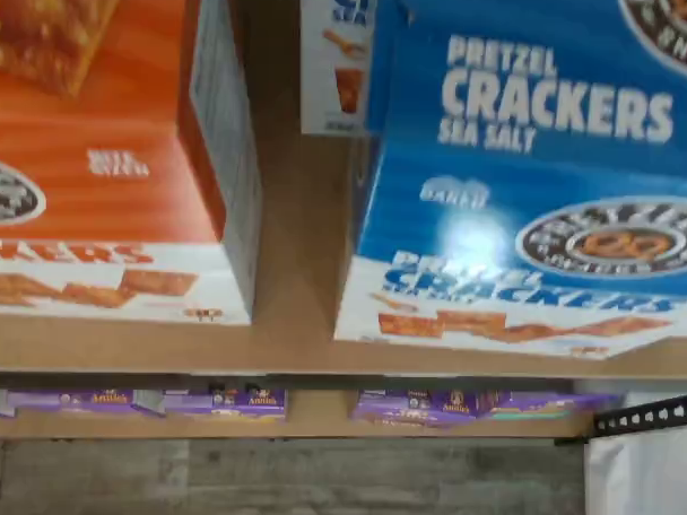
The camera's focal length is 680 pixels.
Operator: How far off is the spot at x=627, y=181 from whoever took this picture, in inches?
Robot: 5.9 inches.
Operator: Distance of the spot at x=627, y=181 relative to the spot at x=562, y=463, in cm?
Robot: 97.9 centimetres.
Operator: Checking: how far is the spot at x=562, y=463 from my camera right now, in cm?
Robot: 103.1 centimetres.
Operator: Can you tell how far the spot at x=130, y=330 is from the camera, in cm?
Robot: 34.5 centimetres.
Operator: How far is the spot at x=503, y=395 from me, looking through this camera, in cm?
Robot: 83.3 centimetres.
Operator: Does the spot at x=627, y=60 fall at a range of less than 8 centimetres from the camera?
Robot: No.
